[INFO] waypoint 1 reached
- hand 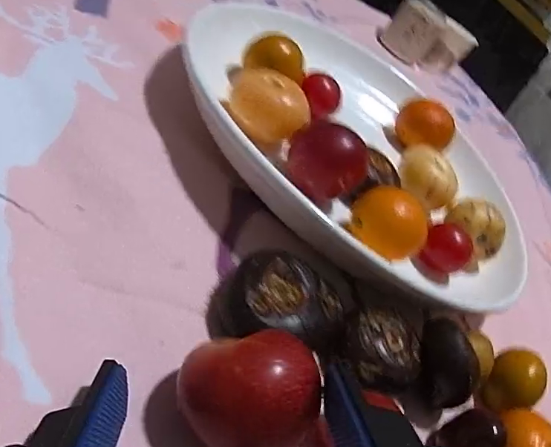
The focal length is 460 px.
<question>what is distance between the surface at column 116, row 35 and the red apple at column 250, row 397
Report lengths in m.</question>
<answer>0.237</answer>
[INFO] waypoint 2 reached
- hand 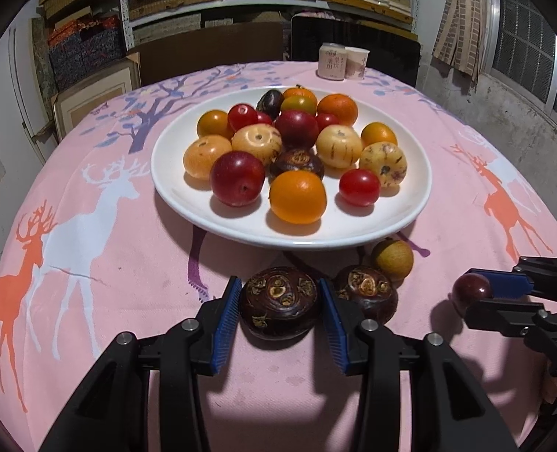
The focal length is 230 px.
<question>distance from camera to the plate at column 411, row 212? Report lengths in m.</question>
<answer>0.128</answer>
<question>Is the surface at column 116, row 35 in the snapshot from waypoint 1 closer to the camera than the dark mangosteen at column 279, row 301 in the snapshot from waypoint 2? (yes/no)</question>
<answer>no</answer>
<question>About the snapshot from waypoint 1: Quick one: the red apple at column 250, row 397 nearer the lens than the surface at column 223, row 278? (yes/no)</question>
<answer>yes</answer>
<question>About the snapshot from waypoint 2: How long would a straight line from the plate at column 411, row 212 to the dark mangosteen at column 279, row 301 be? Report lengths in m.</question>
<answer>0.099</answer>
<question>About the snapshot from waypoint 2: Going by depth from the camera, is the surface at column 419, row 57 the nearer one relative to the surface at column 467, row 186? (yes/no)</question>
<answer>no</answer>
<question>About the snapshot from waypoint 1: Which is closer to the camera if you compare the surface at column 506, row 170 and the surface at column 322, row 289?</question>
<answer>surface at column 322, row 289</answer>
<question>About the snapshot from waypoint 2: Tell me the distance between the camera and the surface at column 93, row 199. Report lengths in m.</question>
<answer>0.171</answer>
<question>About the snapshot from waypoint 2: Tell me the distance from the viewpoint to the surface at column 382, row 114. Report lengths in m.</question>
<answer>0.229</answer>
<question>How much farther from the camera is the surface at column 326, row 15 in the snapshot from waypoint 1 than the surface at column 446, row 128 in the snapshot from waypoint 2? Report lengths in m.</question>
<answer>0.228</answer>
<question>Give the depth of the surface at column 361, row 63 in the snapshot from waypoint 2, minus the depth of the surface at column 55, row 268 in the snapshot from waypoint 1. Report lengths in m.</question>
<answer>0.284</answer>
